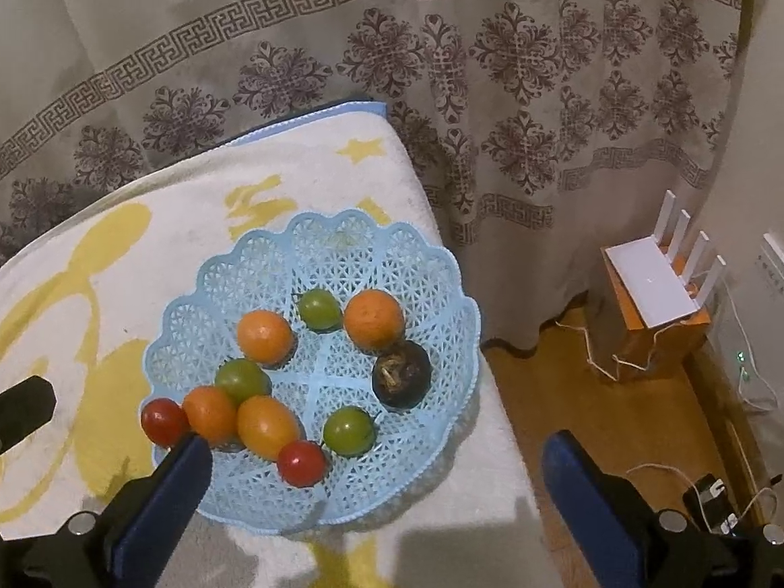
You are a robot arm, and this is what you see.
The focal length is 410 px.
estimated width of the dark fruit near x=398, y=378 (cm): 4
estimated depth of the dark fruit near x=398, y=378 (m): 0.23
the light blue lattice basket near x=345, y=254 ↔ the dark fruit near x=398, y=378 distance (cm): 11
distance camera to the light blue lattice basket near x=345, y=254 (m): 0.30
